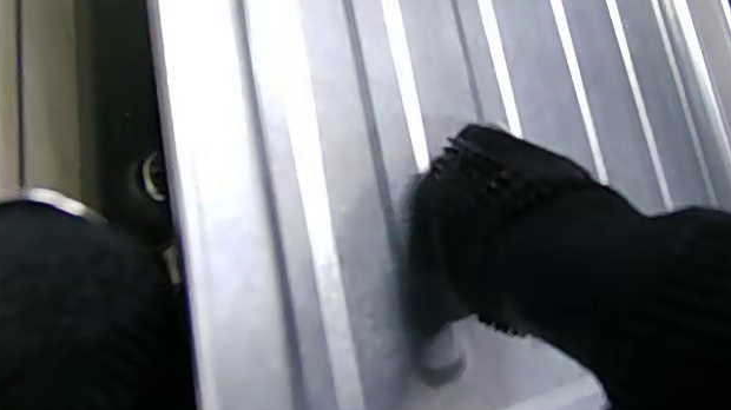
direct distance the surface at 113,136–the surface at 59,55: 0.02 metres
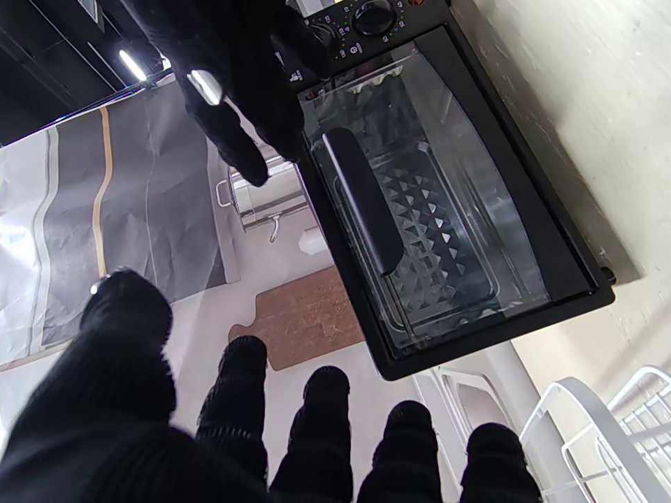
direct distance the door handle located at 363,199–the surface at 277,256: 0.44 metres
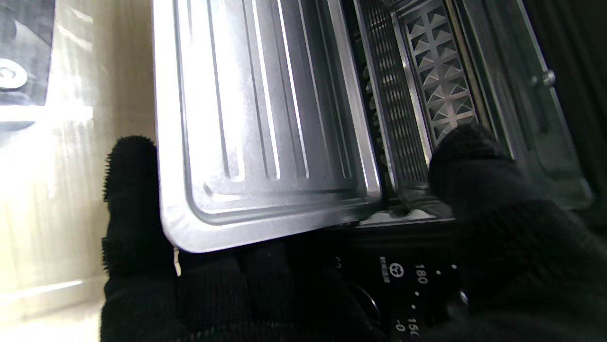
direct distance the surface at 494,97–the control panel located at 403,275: 0.21 metres
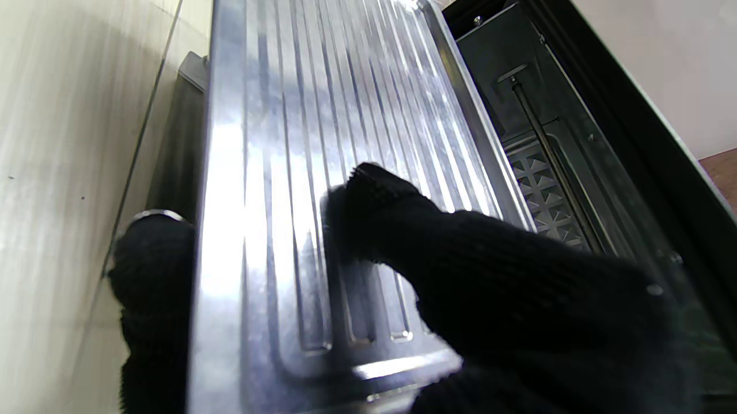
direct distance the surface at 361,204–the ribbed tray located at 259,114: 0.04 metres
